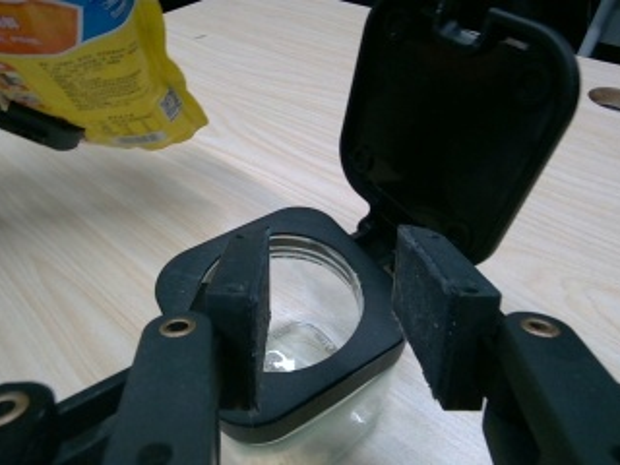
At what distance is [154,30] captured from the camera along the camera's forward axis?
0.648ft

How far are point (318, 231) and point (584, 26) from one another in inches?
75.46

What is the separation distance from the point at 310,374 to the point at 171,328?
65 mm

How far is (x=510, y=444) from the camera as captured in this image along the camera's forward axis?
0.068 m

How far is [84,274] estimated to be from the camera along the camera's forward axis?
25.5 cm

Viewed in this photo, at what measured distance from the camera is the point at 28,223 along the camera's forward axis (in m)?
0.286

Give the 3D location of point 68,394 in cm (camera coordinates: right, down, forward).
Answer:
(-11.9, 8.0, 20.2)

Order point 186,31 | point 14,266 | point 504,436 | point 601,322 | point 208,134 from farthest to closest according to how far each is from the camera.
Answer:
point 186,31
point 208,134
point 14,266
point 601,322
point 504,436

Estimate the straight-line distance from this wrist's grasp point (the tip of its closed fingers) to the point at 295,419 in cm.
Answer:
4.9

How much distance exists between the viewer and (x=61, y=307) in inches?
9.35

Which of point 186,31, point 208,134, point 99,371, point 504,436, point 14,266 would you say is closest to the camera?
point 504,436

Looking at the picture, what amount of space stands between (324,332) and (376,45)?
14.4cm

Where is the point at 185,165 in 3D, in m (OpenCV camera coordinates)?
(-0.100, -0.053, 0.333)

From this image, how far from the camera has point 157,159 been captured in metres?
0.339

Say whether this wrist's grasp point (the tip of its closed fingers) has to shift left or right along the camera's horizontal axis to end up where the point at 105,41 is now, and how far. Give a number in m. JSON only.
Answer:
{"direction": "left", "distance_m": 0.097}

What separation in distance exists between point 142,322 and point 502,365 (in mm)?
206

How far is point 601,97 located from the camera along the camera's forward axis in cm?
40.9

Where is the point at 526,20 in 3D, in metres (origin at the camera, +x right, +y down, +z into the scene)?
(0.051, -0.051, 0.101)

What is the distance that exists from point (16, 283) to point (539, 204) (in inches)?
13.64

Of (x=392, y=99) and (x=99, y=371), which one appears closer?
(x=392, y=99)

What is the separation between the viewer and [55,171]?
1.078ft

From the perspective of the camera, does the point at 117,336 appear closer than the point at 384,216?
No

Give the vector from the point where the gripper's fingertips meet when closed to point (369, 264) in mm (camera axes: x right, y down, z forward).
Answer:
(16, 5, 41)

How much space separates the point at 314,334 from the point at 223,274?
15.5 cm

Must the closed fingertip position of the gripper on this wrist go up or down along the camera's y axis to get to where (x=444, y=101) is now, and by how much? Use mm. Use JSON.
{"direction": "up", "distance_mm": 45}

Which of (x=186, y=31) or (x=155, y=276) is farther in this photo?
(x=186, y=31)

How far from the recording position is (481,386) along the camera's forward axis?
0.251 feet
